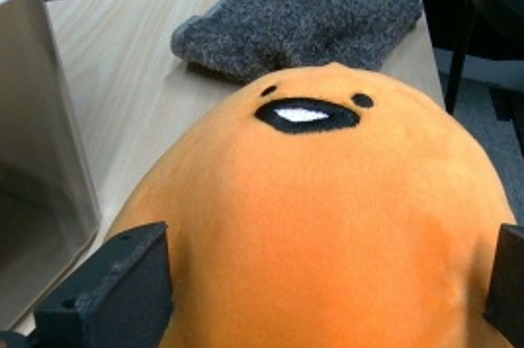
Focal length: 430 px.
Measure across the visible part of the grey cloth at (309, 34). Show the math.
Actual size ~ 17.0 cm
Opposite edges: (173, 34), (405, 34)
Apparent size = 405 - 173 = 232 px
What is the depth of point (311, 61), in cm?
27.3
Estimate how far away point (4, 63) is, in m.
0.117
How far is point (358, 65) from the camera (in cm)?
28.2
